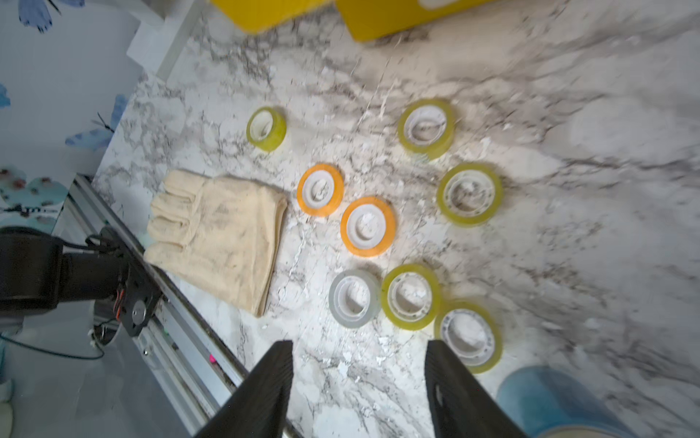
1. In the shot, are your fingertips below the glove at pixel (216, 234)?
Yes.
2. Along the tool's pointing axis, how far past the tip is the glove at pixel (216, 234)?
About 0.205m.
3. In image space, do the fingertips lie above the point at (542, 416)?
Yes.
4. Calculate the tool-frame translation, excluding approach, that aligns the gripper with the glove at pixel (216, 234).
0.174m to the left, then 0.069m down.
